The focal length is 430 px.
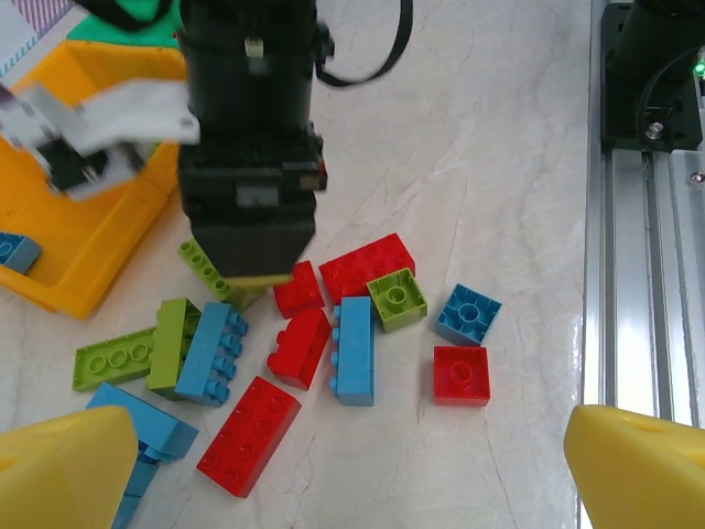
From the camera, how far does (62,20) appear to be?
0.631 meters

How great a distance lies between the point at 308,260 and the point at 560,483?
8.69 inches

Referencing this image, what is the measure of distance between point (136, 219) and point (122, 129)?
0.181m

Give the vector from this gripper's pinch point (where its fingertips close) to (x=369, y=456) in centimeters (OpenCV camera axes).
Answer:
(1.3, 8.1, 16.9)

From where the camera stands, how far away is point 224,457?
0.256 meters

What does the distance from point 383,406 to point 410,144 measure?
9.17 inches

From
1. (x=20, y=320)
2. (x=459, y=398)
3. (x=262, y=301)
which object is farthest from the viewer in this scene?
(x=20, y=320)

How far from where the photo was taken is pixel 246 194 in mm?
184

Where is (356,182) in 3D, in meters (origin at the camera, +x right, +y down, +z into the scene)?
(0.009, -0.073, 0.378)

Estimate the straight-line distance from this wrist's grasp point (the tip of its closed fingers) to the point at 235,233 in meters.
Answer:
0.134

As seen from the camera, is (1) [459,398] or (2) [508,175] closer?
(1) [459,398]

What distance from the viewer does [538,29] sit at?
0.453 m

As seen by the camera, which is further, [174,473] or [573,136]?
[573,136]

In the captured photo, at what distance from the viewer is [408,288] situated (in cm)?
30.2

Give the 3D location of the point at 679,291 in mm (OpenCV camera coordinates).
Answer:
(223, 17, 287)

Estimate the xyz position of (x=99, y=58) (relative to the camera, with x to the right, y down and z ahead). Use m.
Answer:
(-0.243, -0.204, 0.421)

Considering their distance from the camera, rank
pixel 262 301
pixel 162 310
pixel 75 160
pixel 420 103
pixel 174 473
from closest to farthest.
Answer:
pixel 75 160 < pixel 174 473 < pixel 162 310 < pixel 262 301 < pixel 420 103

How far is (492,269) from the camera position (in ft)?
1.034

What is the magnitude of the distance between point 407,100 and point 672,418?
0.332m

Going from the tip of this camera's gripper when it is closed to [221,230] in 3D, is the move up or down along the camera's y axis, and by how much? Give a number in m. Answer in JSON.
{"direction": "up", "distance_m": 0.052}

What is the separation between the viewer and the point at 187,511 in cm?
26.1

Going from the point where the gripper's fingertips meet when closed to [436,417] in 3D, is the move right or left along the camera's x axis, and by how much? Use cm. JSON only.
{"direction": "right", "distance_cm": 5.5}

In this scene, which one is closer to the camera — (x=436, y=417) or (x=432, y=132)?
(x=436, y=417)

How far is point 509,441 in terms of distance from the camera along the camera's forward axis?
0.837ft

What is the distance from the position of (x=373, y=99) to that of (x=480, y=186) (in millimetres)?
151

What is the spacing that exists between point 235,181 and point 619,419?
0.498 feet

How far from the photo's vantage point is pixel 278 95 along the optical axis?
18.0 cm
